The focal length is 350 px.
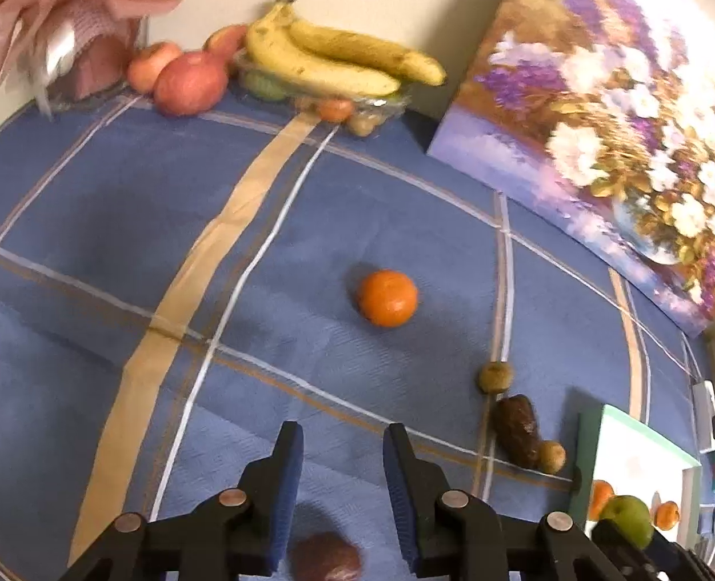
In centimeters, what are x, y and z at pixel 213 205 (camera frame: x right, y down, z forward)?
(-10.9, -6.8, 24.9)

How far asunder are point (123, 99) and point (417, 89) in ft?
1.179

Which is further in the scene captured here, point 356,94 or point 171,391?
point 356,94

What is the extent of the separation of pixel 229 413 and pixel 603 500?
0.284 m

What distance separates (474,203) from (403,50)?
17.8 cm

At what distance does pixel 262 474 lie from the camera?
79mm

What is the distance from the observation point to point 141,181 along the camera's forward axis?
244 mm

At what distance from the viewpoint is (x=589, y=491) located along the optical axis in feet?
0.628

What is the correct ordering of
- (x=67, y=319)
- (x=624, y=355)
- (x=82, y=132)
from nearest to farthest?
(x=67, y=319) < (x=82, y=132) < (x=624, y=355)

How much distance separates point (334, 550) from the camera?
5.60 inches

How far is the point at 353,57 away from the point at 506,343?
31.4 centimetres

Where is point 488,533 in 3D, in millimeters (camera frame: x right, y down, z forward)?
(28, 49, 56)

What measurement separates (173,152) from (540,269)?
370mm

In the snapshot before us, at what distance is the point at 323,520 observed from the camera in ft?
0.536

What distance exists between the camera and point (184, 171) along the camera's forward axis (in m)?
0.261

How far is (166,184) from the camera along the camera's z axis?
24.9 centimetres

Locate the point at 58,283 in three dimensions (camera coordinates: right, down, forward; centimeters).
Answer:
(-20.9, -1.4, 18.1)

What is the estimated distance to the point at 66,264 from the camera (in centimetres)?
19.0

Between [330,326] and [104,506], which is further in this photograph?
[330,326]

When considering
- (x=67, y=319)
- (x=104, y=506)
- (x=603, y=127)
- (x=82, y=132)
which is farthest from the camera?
(x=603, y=127)

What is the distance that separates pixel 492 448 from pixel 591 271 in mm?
283

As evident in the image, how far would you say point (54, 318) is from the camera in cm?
16.9

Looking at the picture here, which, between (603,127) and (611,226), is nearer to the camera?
(603,127)
